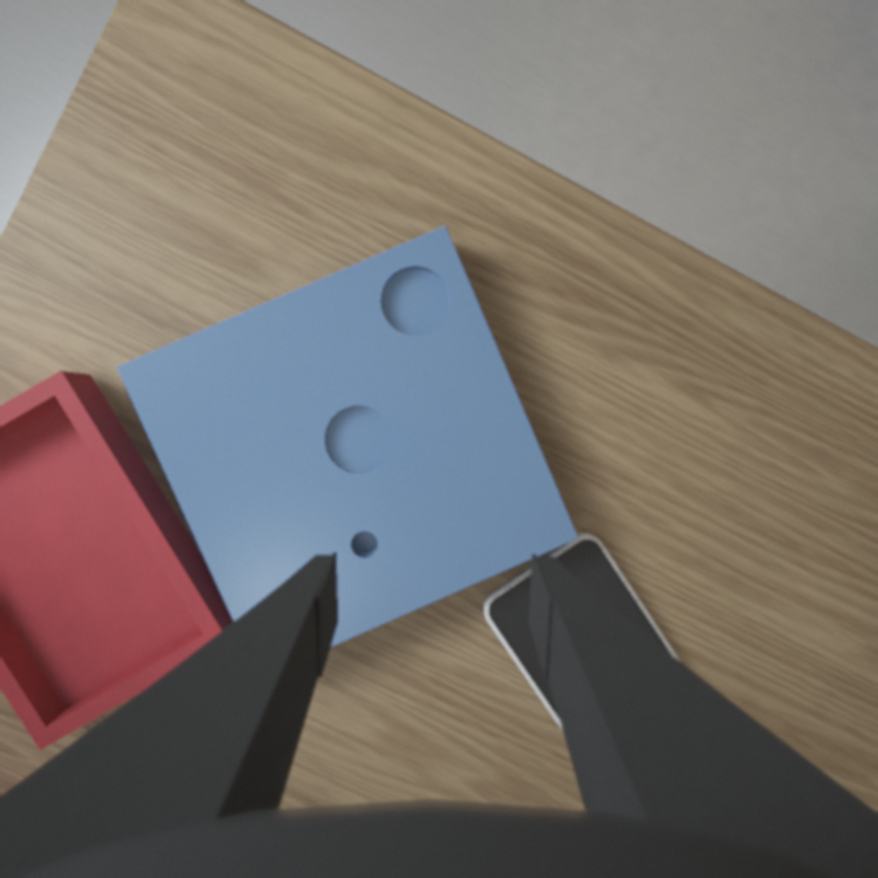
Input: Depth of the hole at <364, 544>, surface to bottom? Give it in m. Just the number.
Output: 0.01
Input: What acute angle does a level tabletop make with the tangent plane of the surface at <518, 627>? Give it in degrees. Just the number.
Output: 0
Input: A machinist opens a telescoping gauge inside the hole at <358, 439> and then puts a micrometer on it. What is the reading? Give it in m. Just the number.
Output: 0.03
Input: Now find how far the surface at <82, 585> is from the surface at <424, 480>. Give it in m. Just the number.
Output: 0.19
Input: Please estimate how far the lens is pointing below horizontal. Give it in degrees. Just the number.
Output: 87
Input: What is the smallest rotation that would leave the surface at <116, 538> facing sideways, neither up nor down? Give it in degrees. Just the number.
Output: 90
